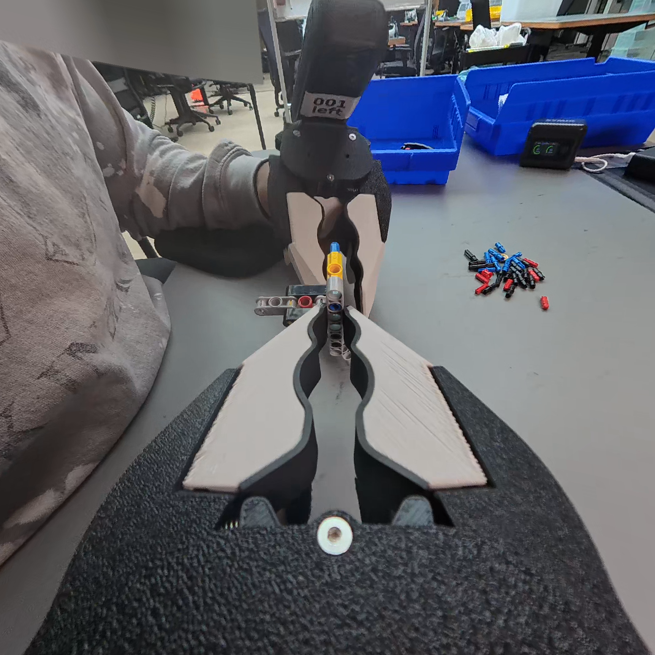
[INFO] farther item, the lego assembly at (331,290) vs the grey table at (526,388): the grey table
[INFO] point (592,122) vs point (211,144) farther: point (211,144)
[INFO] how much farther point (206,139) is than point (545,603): 3823 mm
